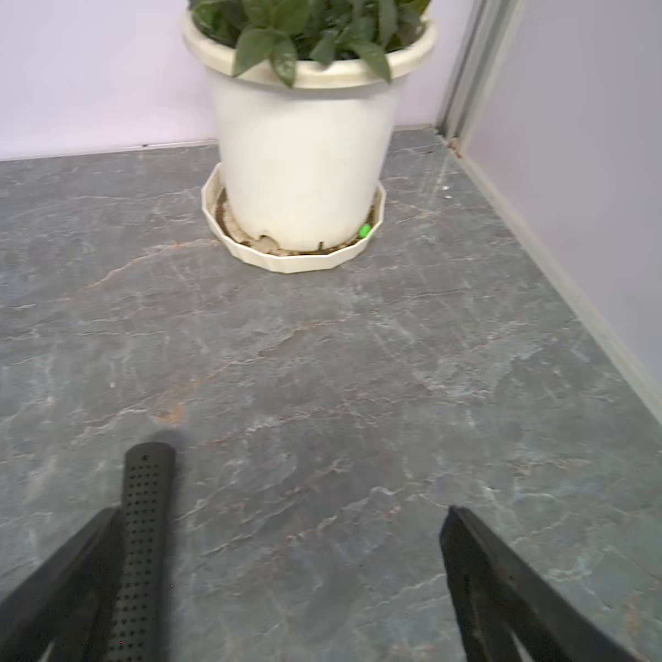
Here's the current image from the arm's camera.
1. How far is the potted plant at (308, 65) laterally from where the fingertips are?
Right 13 millimetres
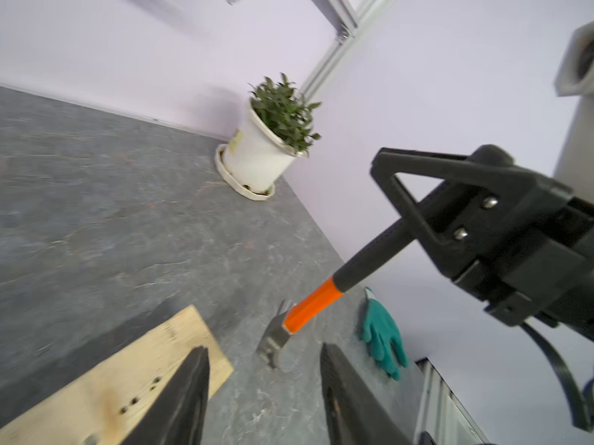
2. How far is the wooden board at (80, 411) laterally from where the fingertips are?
Left 125 millimetres
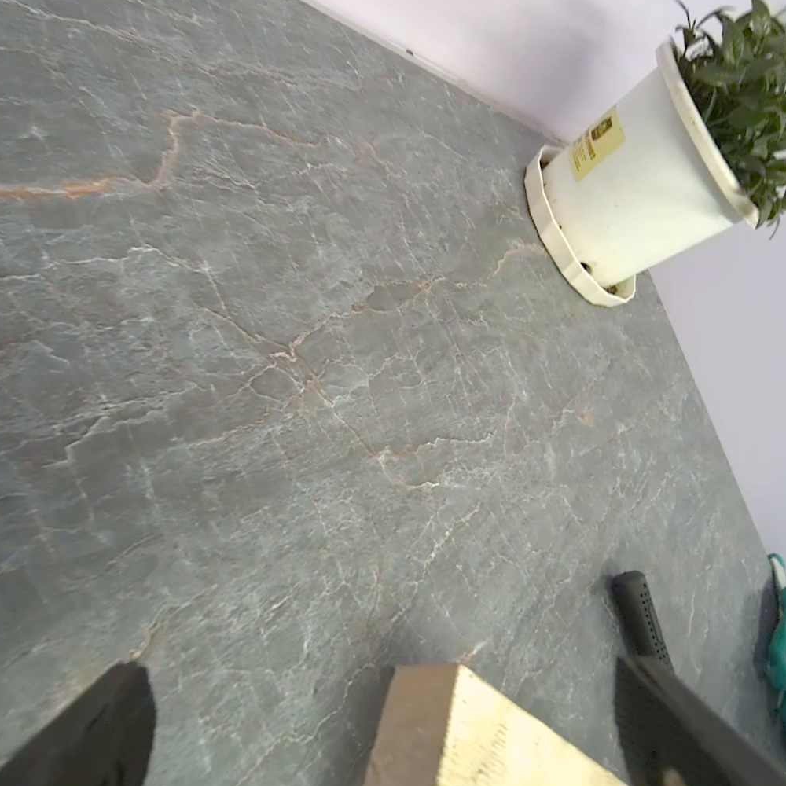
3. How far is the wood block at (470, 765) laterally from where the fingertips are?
Right 34 millimetres
